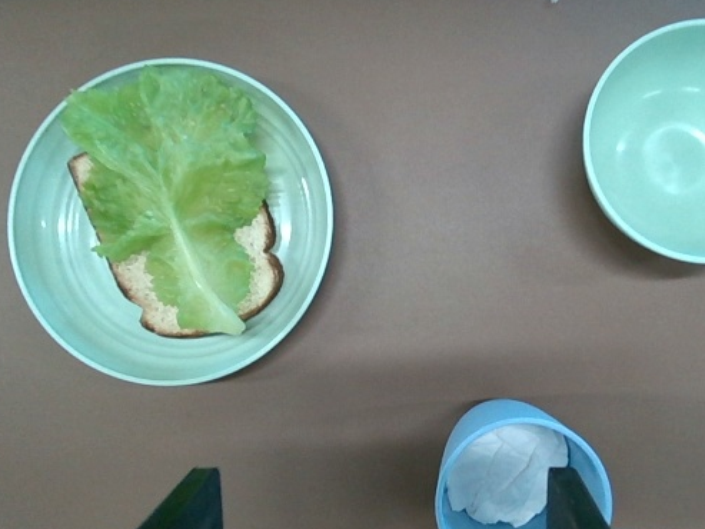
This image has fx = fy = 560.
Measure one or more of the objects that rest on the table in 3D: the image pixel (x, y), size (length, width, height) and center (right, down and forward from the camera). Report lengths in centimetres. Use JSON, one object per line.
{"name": "light green plate", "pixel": [72, 290], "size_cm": [19.8, 19.7, 2.6], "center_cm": [-10.9, -2.6, 36.5]}

